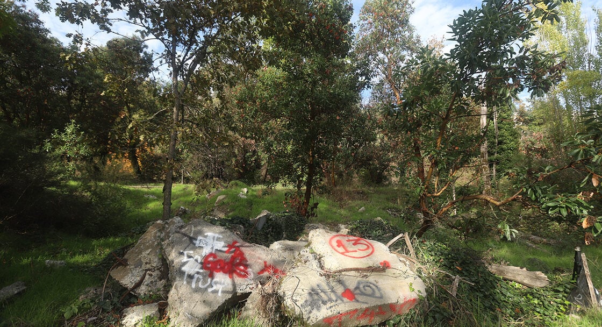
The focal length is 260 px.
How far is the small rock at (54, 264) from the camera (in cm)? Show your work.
Edges: (44, 262), (66, 264)
Physical size: about 38.4 cm
Apparent size = sqrt((66 - 44)^2 + (264 - 262)^2) = 22 px
Depth = focal length * physical size / apparent size = 260 * 38.4 / 22 = 453.8 cm
